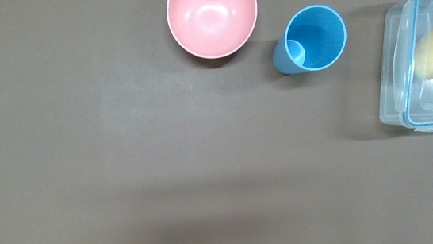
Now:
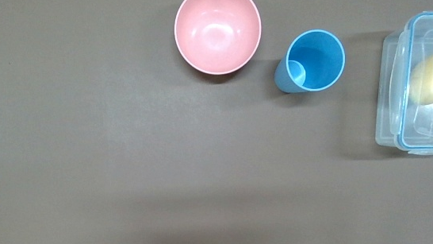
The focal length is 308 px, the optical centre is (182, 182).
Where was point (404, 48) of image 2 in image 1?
[408, 21]
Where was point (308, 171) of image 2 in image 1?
[311, 154]
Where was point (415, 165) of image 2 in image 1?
[421, 143]
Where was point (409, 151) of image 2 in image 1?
[415, 128]
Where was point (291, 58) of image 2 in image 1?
[289, 37]
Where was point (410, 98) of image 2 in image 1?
[415, 73]
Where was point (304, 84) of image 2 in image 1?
[304, 64]
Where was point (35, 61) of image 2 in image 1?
[24, 54]
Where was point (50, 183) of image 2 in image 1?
[48, 180]
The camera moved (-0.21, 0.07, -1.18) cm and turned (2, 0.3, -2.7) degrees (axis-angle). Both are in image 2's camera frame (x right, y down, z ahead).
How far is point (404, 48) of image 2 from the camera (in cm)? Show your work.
Match in image 1: (408, 21)
Lens distortion: small
With the camera's turn undone = (408, 21) rotated by (-2, -0.3, 2.7) degrees = (409, 46)
Parallax in x = 409 − 404 = 5 px, too small to triangulate
Estimated depth ≈ 47.2 cm
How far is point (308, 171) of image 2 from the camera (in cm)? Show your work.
Match in image 1: (311, 154)
Lens distortion: small
With the camera's turn undone = (311, 154) rotated by (-2, -0.3, 2.7) degrees = (310, 171)
Parallax in x = 310 − 308 = 2 px, too small to triangulate
Estimated depth ≈ 55.7 cm
